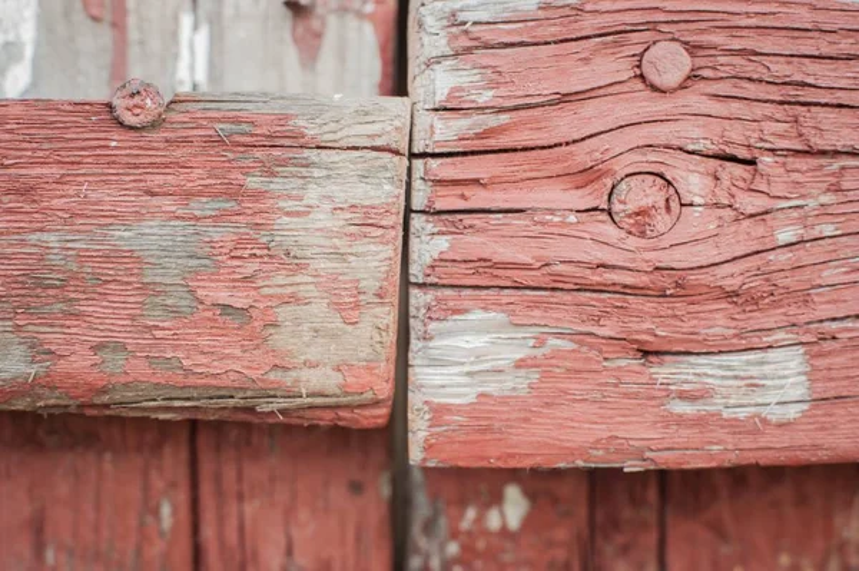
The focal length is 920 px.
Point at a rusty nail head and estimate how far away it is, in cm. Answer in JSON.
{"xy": [138, 105], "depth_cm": 19.3}
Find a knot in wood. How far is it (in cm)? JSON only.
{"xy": [644, 205], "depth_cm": 19.8}
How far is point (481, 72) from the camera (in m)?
0.199
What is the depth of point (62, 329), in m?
0.195
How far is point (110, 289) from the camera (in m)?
0.195
